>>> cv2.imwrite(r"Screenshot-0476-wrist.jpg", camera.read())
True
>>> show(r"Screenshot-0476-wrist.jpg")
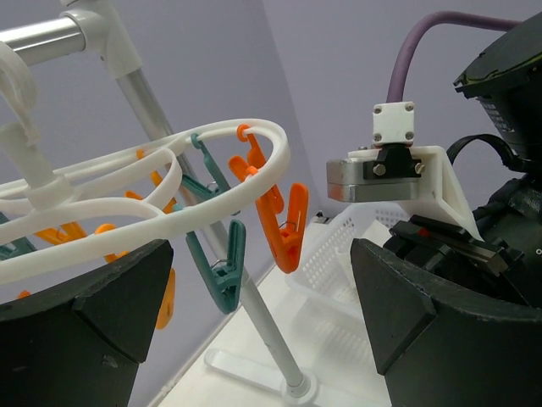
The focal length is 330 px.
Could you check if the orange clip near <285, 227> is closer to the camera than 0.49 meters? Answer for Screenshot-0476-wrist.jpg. yes
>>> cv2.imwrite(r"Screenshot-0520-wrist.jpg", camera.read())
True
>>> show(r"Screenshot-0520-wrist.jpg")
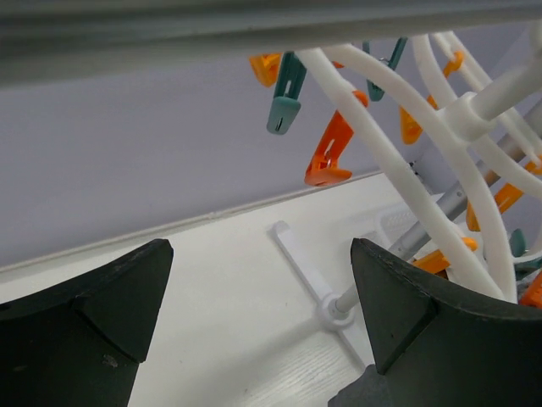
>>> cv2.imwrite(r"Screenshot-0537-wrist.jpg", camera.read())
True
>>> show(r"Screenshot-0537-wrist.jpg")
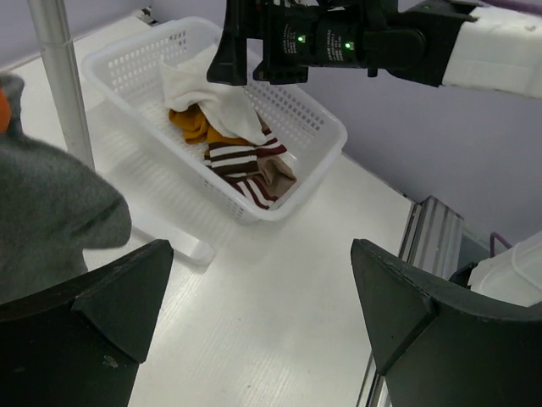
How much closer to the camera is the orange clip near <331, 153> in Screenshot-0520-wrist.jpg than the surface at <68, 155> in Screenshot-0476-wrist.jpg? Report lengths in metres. 0.241 meters
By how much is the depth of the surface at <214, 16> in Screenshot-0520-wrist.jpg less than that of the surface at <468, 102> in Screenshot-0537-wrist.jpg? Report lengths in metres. 0.485 meters
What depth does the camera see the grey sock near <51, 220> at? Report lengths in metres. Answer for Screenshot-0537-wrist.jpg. 0.170 meters
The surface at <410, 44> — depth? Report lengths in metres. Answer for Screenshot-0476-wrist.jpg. 0.178 meters
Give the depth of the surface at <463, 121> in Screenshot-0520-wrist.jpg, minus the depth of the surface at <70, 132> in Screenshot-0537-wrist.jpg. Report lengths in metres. -0.150 meters
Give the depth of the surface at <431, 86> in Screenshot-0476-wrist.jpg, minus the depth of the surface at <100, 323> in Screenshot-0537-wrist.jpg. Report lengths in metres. 0.492 meters
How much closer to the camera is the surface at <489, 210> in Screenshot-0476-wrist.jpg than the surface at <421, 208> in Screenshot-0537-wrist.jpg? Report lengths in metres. 0.517 meters
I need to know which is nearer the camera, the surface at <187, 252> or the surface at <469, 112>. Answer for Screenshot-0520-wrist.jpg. the surface at <469, 112>
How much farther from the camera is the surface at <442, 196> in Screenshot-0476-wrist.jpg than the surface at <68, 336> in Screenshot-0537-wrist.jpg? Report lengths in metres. 0.091 meters
